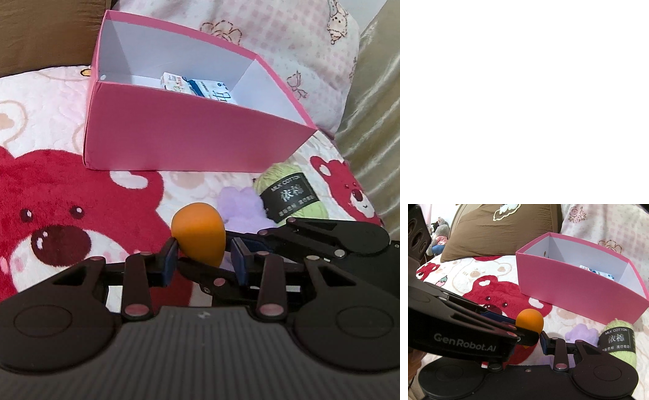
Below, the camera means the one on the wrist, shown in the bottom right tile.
Can you estimate how far the brown pillow located at (x=501, y=229) is from pixel (x=580, y=263)? -> about 12.6 inches
What's the straight distance from pixel (x=553, y=334) over to pixel (x=560, y=272)? -> about 4.4 inches
Which is nearer to the camera, would you say: the brown pillow located at (x=501, y=229) or pixel (x=574, y=390)? -> pixel (x=574, y=390)
